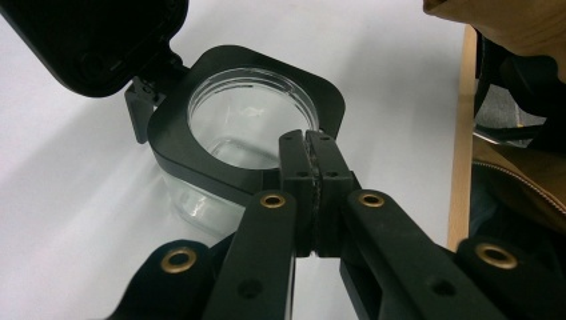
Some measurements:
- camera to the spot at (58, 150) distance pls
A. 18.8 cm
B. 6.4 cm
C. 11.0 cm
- A.
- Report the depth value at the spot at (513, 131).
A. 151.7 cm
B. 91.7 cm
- B.
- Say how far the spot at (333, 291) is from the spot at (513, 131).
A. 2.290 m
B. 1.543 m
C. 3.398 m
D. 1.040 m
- D.
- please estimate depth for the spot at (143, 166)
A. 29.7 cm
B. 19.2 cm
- B.
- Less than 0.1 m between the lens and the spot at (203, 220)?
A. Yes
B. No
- B.
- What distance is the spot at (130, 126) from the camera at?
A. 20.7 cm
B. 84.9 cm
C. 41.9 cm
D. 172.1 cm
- A.
